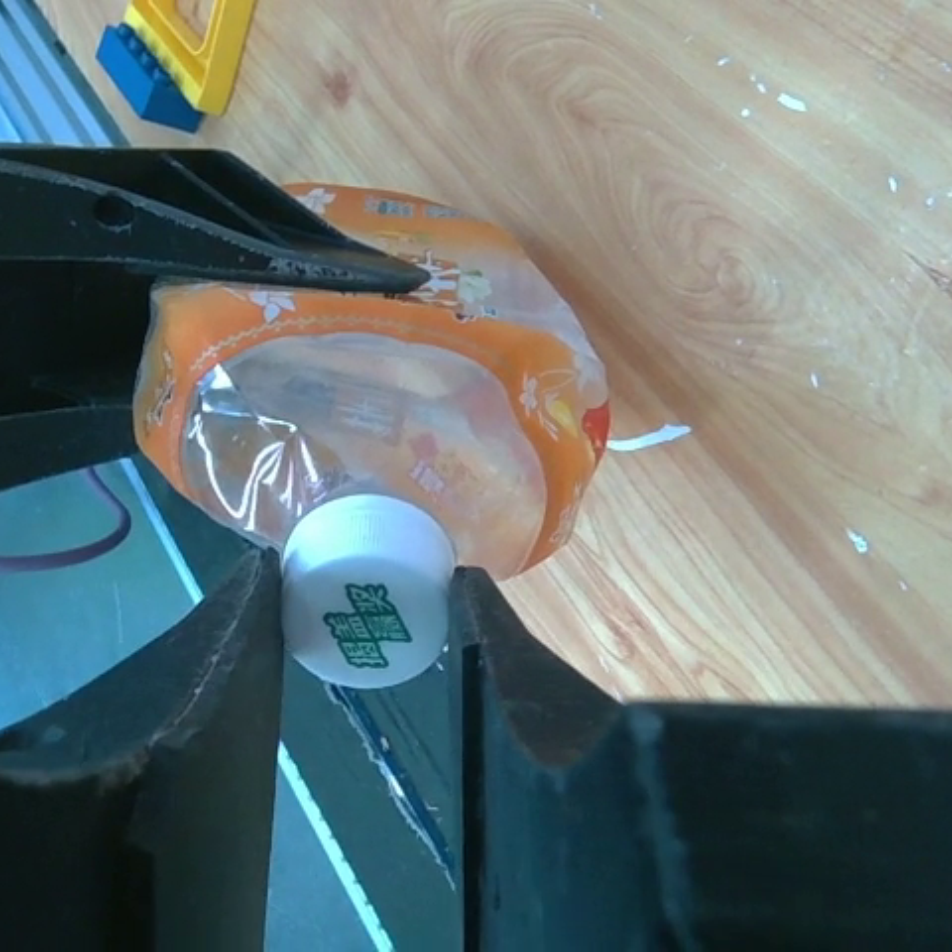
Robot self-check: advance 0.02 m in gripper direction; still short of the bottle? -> yes
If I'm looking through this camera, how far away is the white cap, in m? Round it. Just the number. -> 0.14
